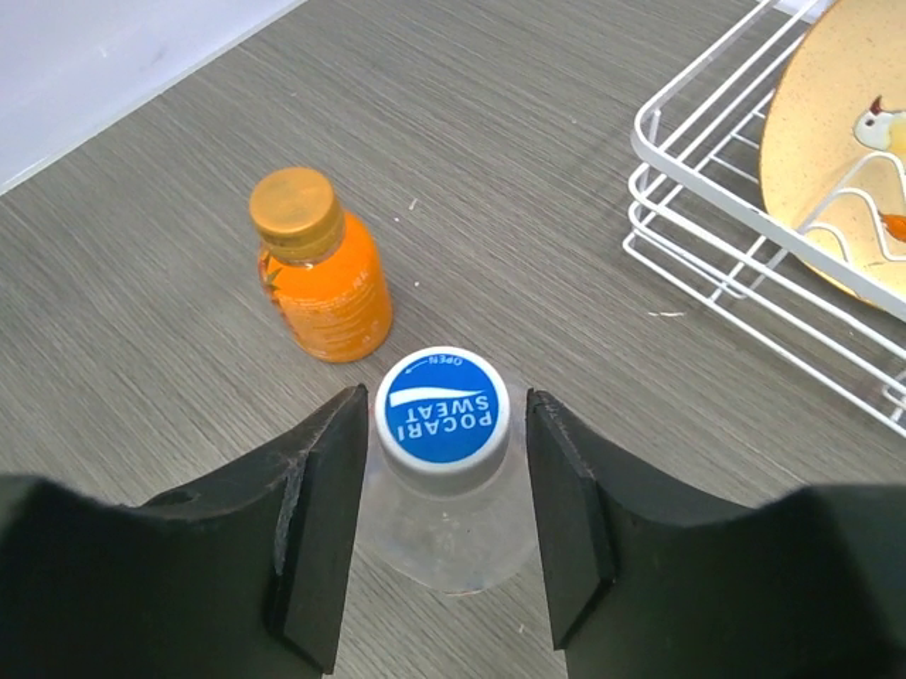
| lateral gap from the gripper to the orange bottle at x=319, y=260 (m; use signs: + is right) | -0.061 |
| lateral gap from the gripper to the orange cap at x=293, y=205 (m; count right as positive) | -0.069 |
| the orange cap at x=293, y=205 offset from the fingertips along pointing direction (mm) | 119 |
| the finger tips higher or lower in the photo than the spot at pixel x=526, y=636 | higher |
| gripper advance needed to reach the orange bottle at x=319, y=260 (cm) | 11.1 |
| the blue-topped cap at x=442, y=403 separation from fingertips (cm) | 2.8 |
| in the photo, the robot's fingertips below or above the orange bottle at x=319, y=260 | below |
